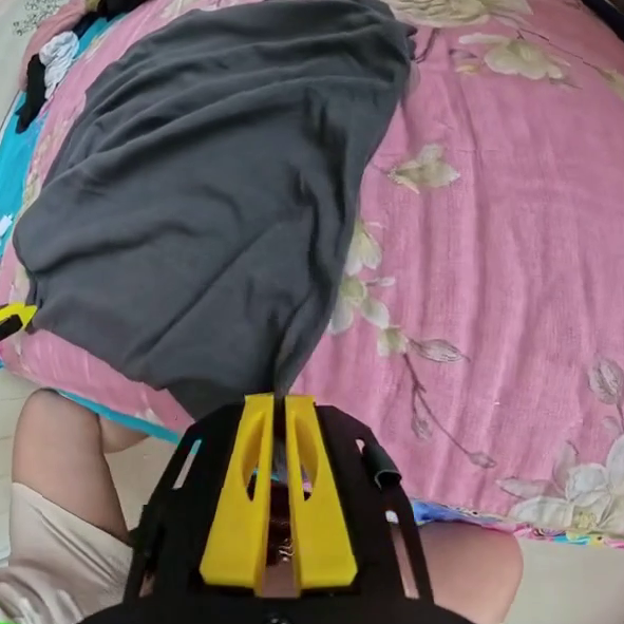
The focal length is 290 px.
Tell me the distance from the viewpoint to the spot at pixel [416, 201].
14.0 centimeters.
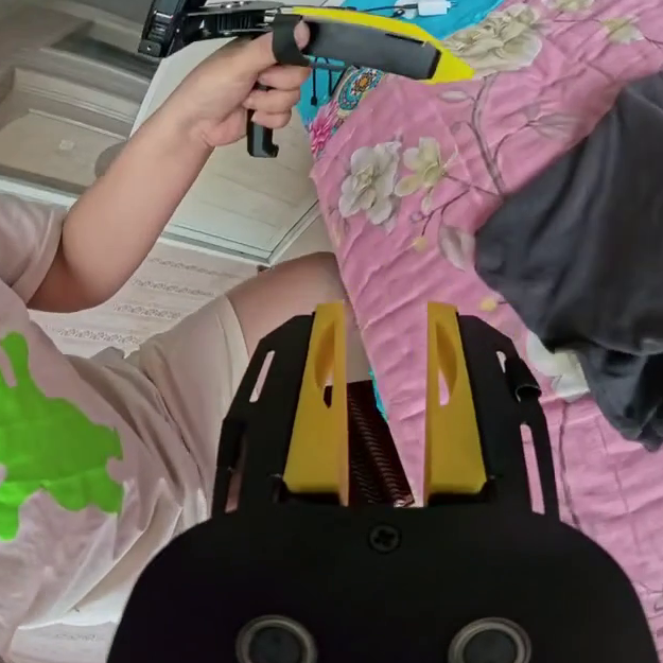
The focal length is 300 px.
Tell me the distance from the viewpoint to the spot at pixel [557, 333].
19.4 centimeters.
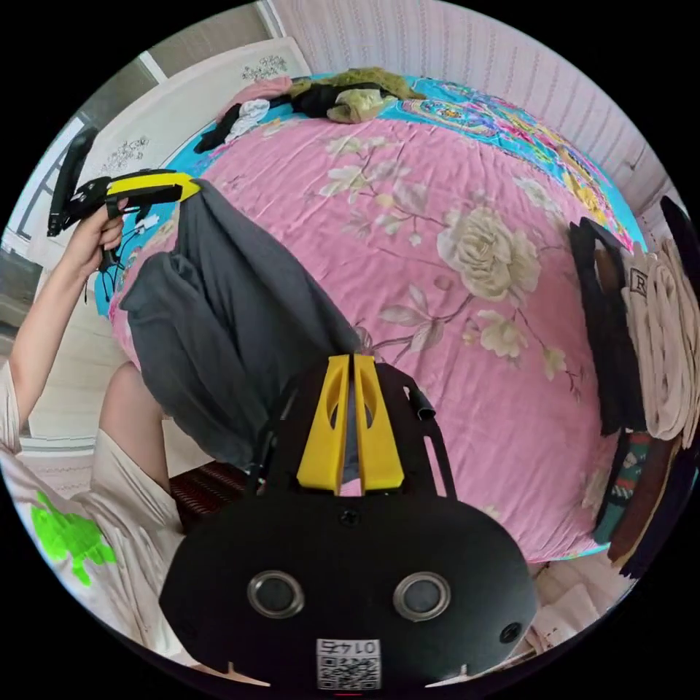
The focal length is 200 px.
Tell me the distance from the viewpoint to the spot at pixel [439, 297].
21.0 centimeters.
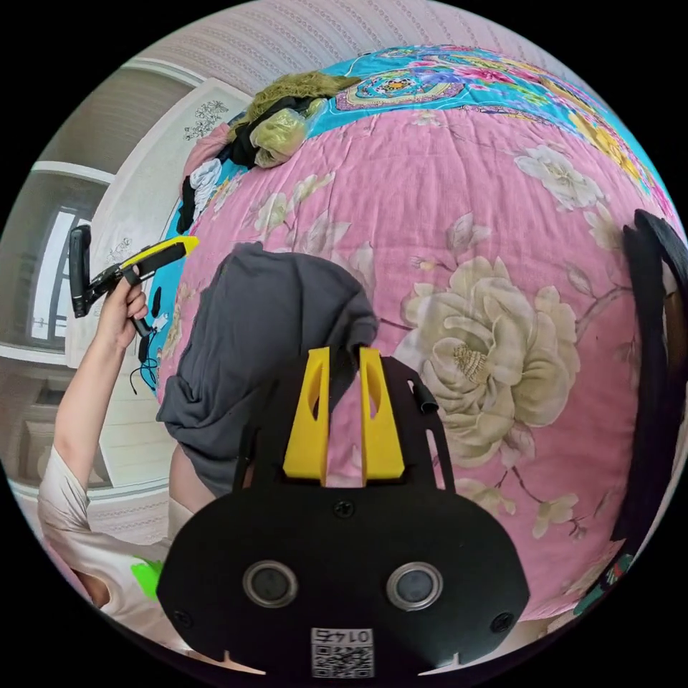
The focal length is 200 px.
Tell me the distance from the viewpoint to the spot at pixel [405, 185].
15.7 centimeters.
